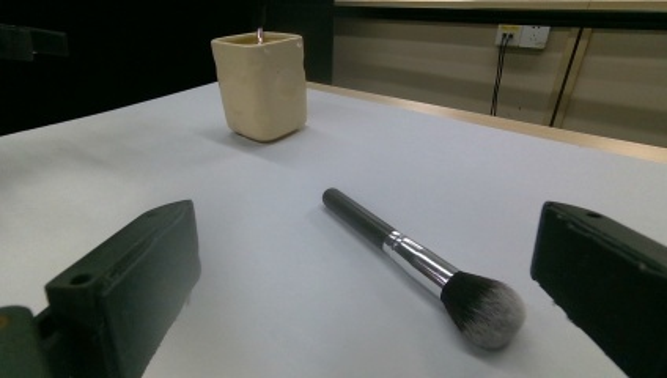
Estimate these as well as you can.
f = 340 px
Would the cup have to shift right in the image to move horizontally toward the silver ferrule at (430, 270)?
Yes
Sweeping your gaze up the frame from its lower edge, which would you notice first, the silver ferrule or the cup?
The silver ferrule
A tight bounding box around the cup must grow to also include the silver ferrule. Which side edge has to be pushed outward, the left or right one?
Right
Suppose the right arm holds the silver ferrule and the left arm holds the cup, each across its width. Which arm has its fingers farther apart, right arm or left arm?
Left arm
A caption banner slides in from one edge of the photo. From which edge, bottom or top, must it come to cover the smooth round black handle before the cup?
Bottom
